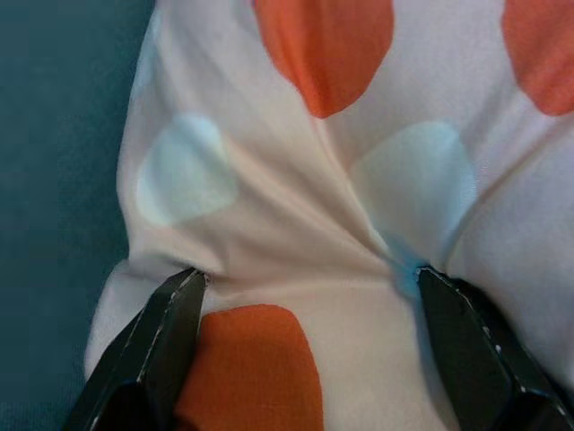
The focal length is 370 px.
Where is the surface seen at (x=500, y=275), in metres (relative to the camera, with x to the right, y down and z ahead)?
(0.045, 0.013, 0.077)

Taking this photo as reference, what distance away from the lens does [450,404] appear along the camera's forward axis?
0.292ft

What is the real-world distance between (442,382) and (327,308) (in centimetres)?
3.5

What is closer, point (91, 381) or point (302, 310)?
point (91, 381)

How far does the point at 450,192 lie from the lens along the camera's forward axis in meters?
0.087

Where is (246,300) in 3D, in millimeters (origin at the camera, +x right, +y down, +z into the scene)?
(-13, 26, 109)

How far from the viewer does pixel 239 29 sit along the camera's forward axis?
0.093 meters

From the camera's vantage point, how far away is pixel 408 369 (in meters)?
0.098

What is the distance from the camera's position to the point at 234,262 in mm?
106

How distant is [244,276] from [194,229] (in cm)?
2.0

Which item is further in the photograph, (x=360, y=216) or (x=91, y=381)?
(x=360, y=216)

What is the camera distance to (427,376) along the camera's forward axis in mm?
97

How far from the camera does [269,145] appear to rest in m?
0.094

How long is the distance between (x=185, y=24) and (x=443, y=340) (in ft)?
0.350

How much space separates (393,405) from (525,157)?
67mm

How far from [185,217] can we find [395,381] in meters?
0.073

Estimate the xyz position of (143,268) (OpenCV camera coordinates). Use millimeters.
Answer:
(-43, 17, 108)

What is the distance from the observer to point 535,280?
0.231 feet

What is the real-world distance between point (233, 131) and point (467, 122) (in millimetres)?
56

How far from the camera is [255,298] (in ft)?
0.358

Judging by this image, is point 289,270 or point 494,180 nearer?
point 494,180
